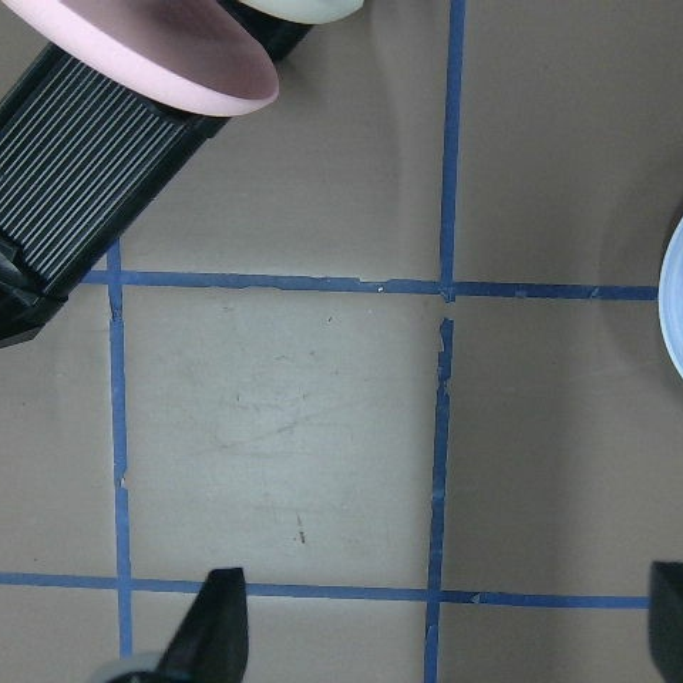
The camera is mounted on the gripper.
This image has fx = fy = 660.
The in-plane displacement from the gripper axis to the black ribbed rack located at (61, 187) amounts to 23.5 cm left and 13.3 cm up.
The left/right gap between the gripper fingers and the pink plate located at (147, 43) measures 12.8 cm left.
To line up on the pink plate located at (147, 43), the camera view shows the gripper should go up.
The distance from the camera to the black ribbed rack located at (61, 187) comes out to 44.4 cm.
